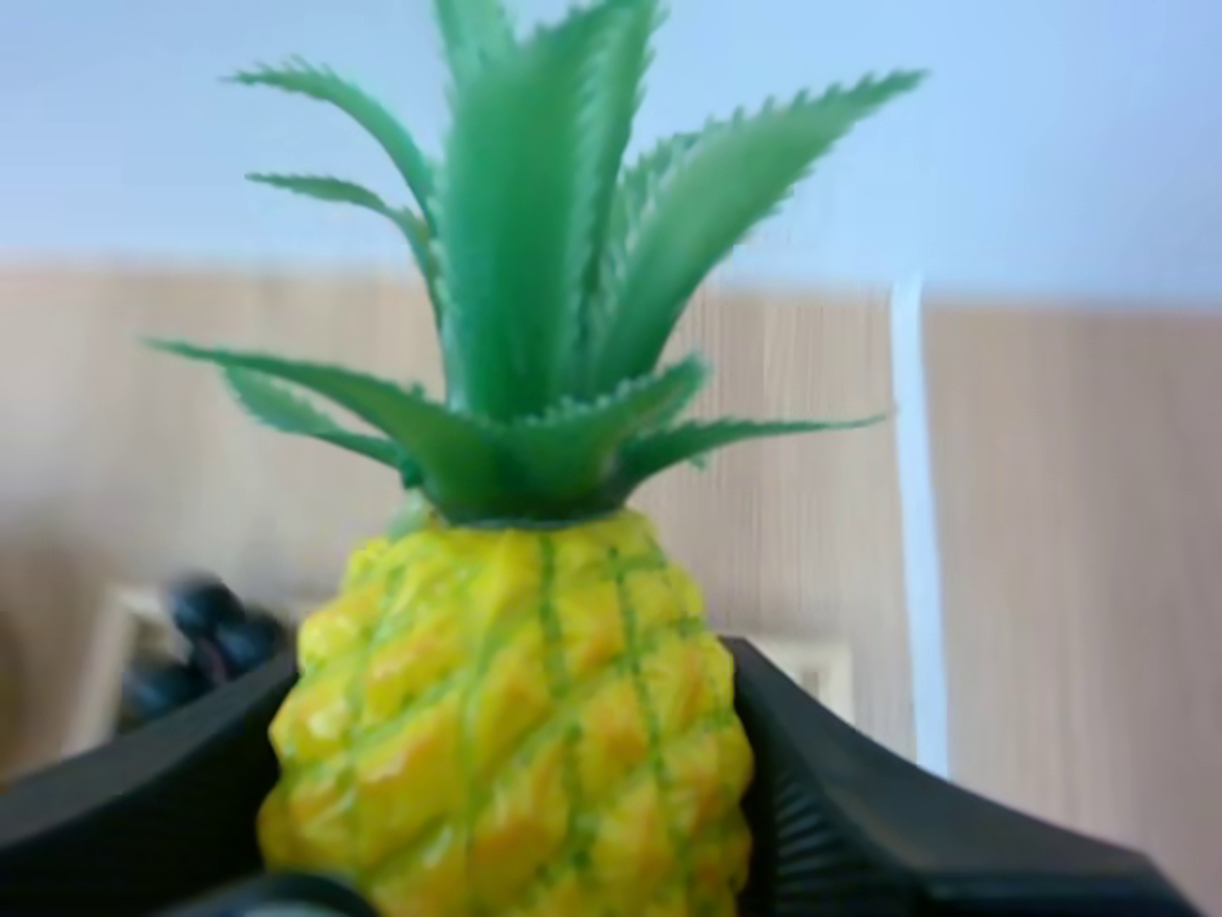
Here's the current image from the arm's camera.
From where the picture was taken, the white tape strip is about 28.6 centimeters away.
